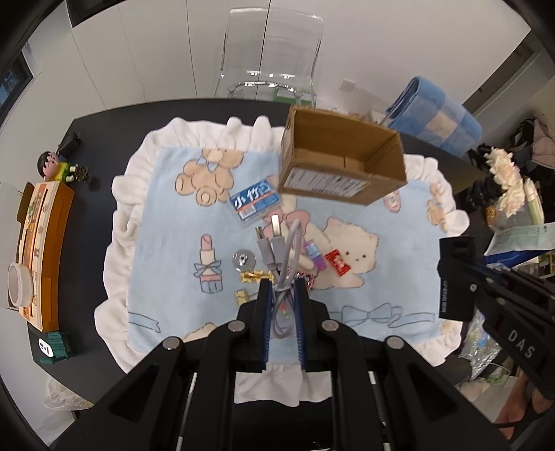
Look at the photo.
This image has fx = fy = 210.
Operator: Do you think the point at (180, 346) or the point at (446, 190) is closer to the camera?
Robot: the point at (180, 346)
Operator: Work out how far the point at (451, 227) is from the camera's viewpoint.
Robot: 428 millimetres
Operator: Can you tell me whether the point at (329, 356) or the point at (197, 321) is closer to the camera?
Robot: the point at (329, 356)
